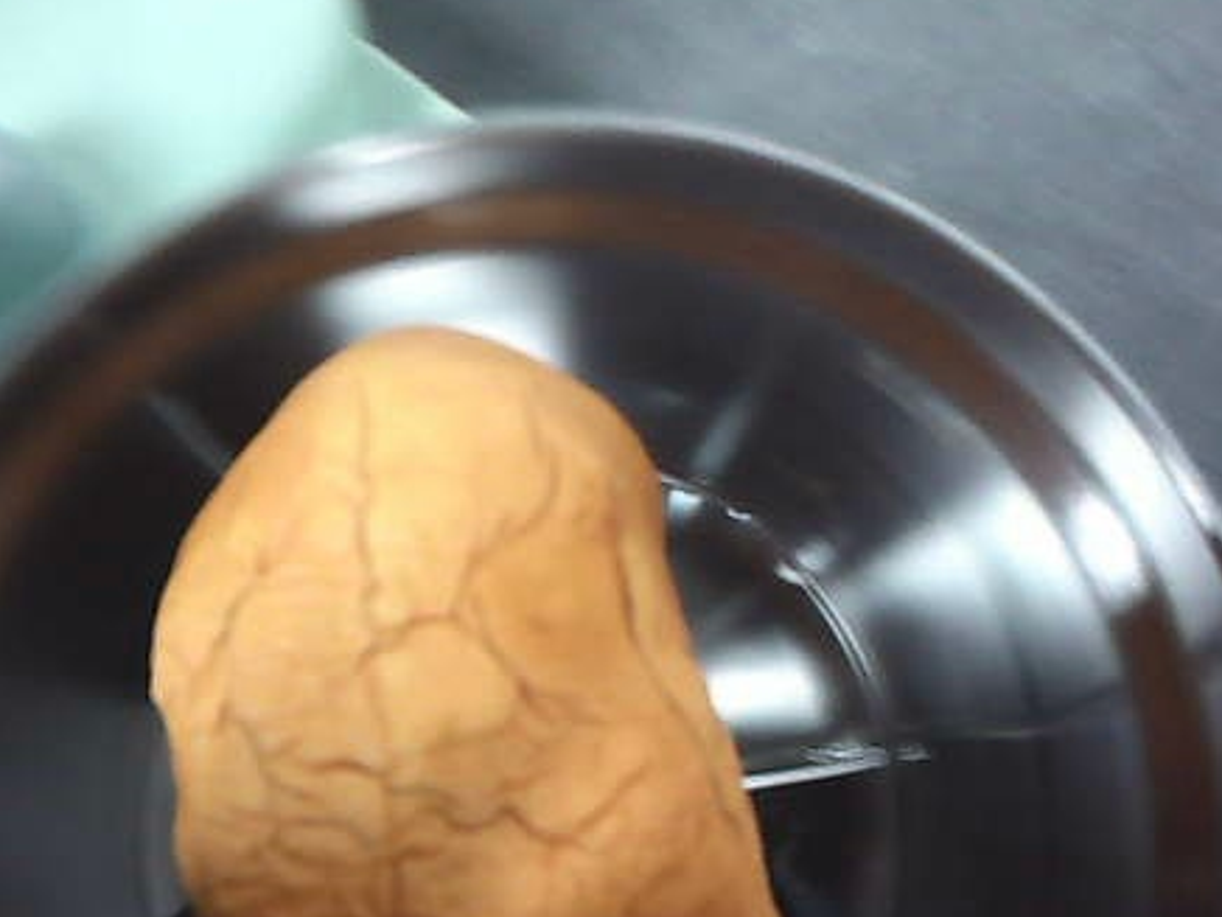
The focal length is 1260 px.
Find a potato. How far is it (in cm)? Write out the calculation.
Pixel: (472, 859)
Edges: (187, 888), (732, 753)
Size in the image = sqrt((732 - 187)**2 + (888 - 753)**2) = 561 px
True size ~ 4.5 cm
Depth = focal length * true size / size in the image = 1260 * 4.5 / 561 = 10.1 cm
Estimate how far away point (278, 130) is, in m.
0.179
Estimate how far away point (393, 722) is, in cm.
9.3
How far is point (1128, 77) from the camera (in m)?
0.298
